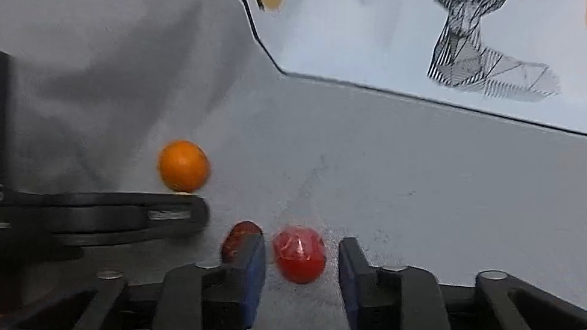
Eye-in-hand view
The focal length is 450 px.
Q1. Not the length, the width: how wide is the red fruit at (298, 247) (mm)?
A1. The red fruit at (298, 247): about 29 millimetres.

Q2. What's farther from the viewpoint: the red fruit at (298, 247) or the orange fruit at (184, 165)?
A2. The orange fruit, by depth.

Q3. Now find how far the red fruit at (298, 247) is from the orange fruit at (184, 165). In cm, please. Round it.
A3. I'd say 11 centimetres.

